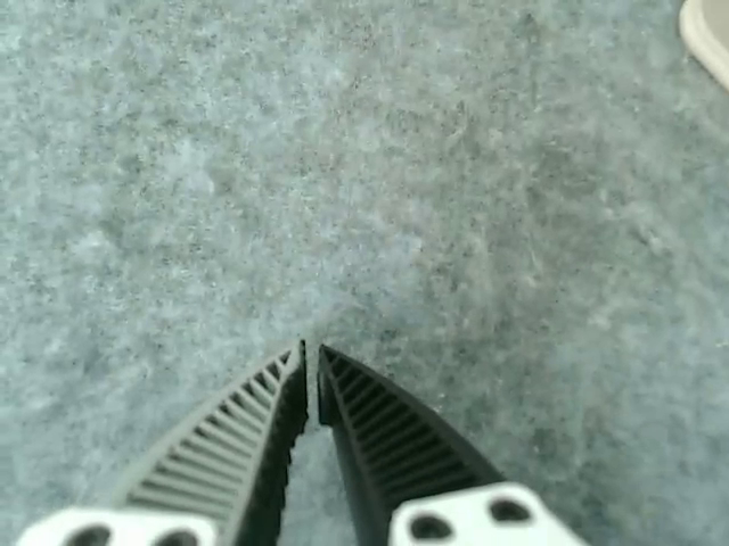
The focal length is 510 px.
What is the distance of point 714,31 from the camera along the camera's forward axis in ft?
0.53

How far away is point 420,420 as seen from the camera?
96mm

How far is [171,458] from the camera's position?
0.09 meters

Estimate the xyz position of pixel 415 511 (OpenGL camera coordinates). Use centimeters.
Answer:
(0.7, -3.2, -7.1)

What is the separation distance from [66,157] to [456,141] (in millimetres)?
117

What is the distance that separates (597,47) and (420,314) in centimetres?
10.1

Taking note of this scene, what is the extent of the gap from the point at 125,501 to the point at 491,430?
93 mm

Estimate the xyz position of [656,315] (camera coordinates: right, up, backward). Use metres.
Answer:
(0.081, -0.011, -0.143)

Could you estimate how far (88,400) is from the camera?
14.1 centimetres

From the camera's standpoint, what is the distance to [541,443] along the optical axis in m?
0.14

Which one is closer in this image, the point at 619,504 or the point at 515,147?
the point at 619,504

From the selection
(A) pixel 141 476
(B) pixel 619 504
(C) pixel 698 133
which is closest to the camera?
(A) pixel 141 476

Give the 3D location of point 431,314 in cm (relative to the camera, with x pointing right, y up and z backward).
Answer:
(1.9, -1.1, -14.4)

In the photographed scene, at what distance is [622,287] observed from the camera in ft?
0.47

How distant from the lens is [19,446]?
13.9 cm

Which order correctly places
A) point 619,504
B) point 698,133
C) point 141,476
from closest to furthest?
point 141,476
point 619,504
point 698,133

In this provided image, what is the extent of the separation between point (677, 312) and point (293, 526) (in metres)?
0.12

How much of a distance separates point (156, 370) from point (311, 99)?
0.09 m

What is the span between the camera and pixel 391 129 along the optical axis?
0.16 metres

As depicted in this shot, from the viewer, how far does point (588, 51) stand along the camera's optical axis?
0.16m

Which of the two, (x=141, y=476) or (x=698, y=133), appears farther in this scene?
(x=698, y=133)

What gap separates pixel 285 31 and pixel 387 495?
0.467ft
